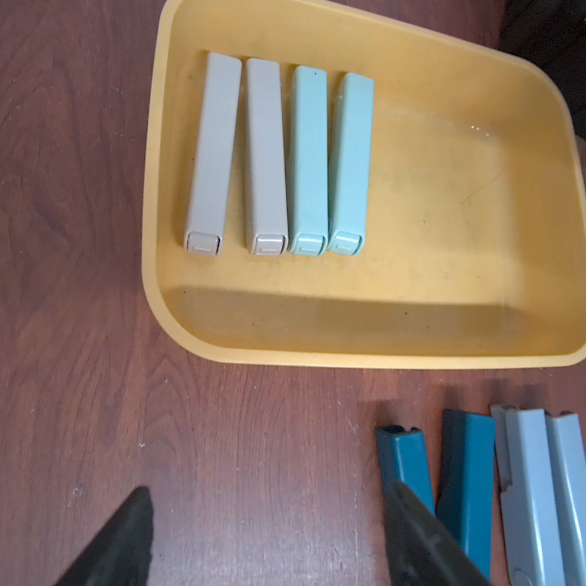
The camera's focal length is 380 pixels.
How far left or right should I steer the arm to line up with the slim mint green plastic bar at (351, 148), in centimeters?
right 6.1 cm
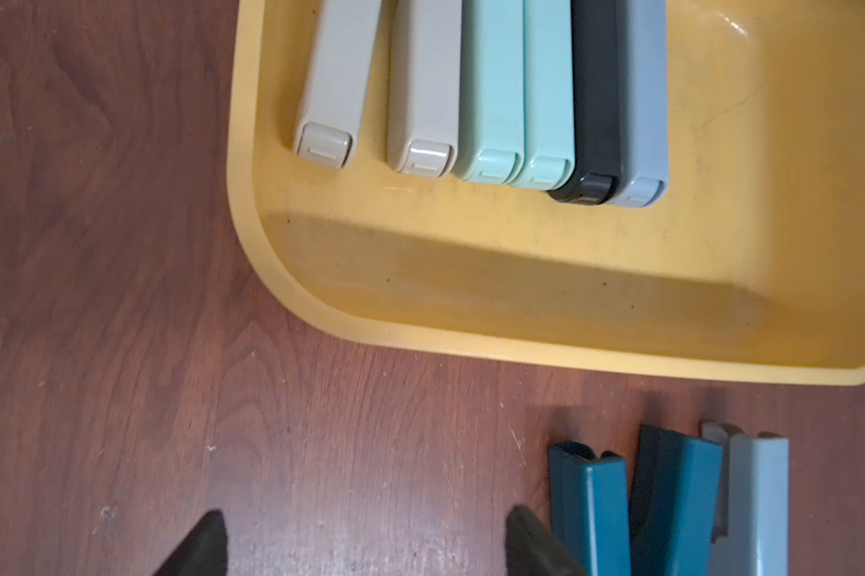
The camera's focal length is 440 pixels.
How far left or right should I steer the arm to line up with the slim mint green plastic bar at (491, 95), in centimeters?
right 5.6 cm
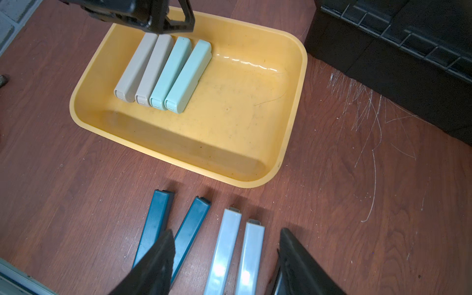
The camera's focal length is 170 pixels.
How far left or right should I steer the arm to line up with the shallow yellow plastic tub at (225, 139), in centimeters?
left 1.0 cm
